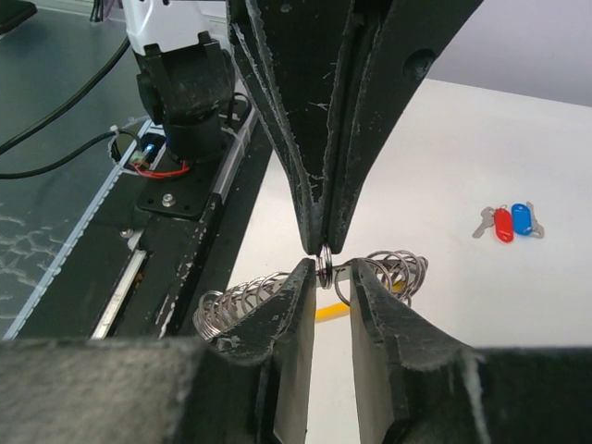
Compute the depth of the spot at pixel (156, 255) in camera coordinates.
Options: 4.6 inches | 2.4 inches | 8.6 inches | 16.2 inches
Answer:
16.2 inches
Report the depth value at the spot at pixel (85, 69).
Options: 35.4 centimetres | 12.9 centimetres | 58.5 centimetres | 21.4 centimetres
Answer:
58.5 centimetres
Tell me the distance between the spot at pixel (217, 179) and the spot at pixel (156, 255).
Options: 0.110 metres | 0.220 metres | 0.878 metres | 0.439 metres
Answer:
0.110 metres
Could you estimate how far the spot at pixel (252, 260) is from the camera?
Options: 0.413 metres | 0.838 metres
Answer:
0.413 metres
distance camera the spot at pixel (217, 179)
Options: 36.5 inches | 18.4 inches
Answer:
18.4 inches
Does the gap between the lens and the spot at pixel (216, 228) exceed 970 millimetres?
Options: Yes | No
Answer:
No
